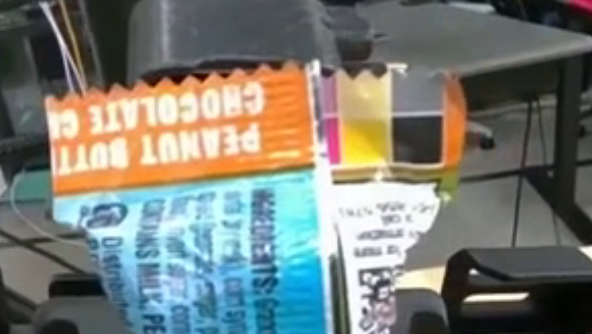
Q1. Estimate how far from the lens the spot at x=165, y=265 is. (in millimeters) Just the number.
A1. 60

Q2. depth from camera for the spot at x=279, y=7
(in millimeters) Just the number.
A2. 165

Q3. For this image, is the camera closer to the spot at x=554, y=163 or not, when compared with the spot at x=584, y=151? Write 1 for yes and 0 for no.
A3. 1

Q4. How far away from the viewer does the spot at x=558, y=316 sit? (in millimeters) Just the number.
A4. 175

